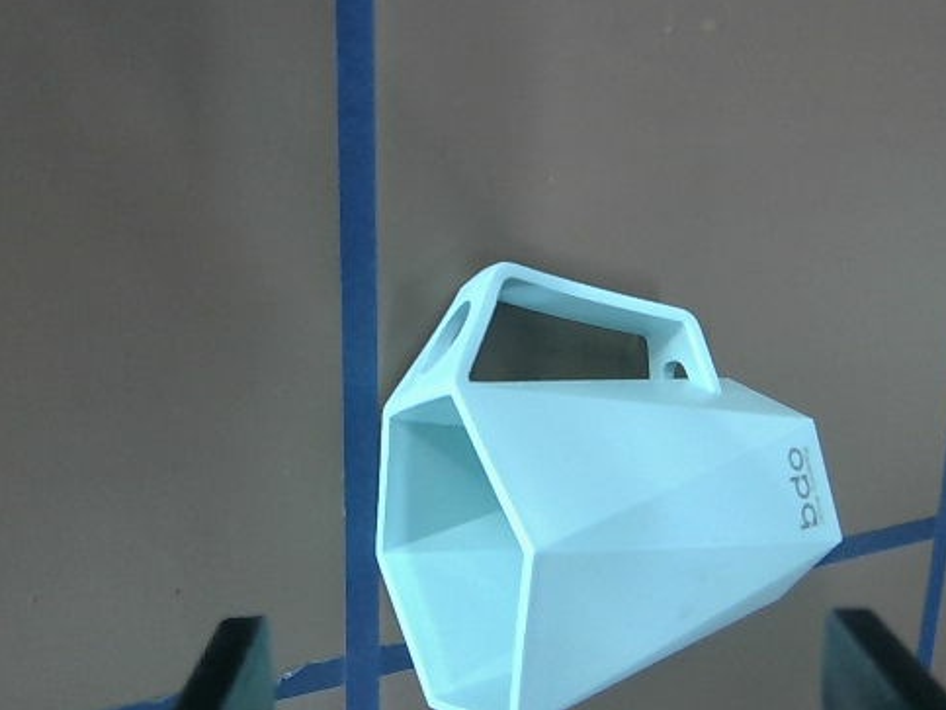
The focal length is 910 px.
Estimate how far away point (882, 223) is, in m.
0.316
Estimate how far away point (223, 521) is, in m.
0.237
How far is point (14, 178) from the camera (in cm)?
20.1
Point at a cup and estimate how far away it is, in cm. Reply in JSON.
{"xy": [602, 523], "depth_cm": 19.8}
